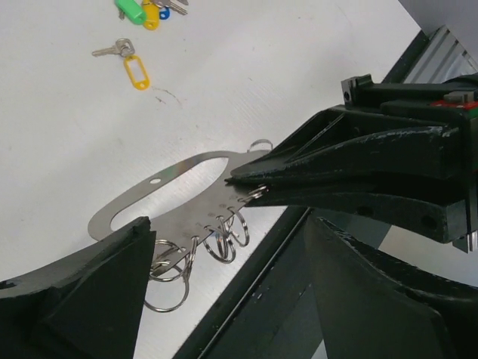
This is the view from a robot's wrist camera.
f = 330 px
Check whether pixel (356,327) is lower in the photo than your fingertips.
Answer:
yes
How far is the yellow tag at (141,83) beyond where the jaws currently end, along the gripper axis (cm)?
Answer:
around 30.0 cm
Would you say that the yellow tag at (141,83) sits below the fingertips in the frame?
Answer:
no
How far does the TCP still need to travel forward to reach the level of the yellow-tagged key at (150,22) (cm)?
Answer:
around 37.6 cm
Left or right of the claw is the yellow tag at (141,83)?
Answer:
left
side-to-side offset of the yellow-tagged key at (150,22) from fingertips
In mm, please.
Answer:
118 mm left
